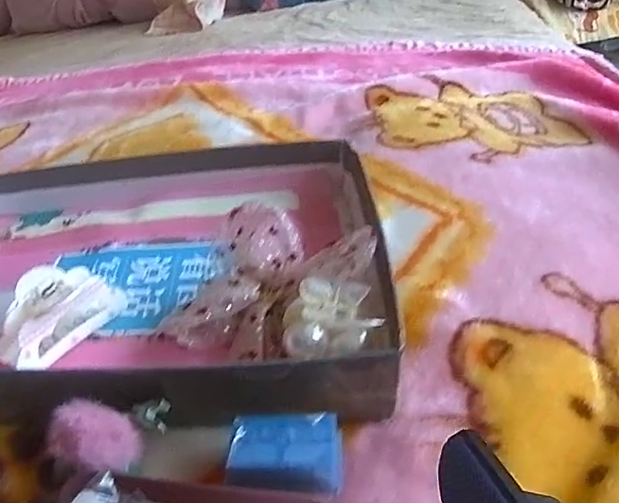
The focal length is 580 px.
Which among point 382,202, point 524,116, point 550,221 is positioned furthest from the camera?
point 524,116

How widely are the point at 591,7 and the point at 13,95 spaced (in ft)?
4.605

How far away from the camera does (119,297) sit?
1.005 feet

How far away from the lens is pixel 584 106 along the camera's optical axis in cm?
52.4

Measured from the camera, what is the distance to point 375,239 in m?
0.288

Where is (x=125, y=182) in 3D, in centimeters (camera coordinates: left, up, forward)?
(13.9, 5.3, 42.4)

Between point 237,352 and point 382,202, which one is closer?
point 237,352

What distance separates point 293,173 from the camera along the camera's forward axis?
0.425m

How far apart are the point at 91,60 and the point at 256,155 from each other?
717 millimetres

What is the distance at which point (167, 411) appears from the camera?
0.768ft

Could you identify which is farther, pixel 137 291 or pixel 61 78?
pixel 61 78

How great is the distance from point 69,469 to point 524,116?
0.506 m

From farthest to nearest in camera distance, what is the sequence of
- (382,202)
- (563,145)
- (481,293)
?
(563,145), (382,202), (481,293)

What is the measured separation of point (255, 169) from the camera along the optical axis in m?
0.424

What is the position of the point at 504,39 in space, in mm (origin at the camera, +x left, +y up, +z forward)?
(-328, 341, 869)

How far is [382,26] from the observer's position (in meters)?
0.966

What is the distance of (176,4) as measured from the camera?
43.59 inches

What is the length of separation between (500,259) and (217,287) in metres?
0.171

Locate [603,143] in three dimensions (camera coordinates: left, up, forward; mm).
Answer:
(-270, 98, 474)

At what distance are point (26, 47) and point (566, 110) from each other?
1.193 m

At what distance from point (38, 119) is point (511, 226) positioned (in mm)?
542

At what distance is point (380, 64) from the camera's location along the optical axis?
2.362 ft

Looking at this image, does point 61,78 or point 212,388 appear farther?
point 61,78
